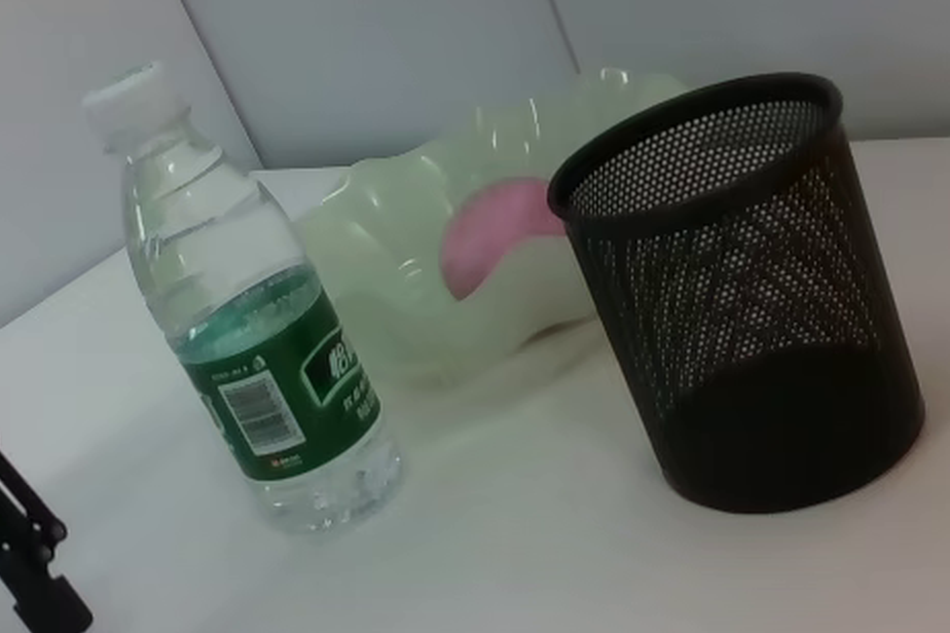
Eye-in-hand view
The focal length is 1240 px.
(1) From the bottle at (239, 307) to the pen holder at (714, 214): what is the 3D move in camera-relative left/right, up/down and forward/back?
Solution: Right: 13.0 centimeters; up: 2.0 centimeters; back: 10.1 centimeters.
(2) Would the gripper, opening to 9 centimeters, be wide enough for the bottle at (239, 307)? Yes or no?
Solution: Yes.
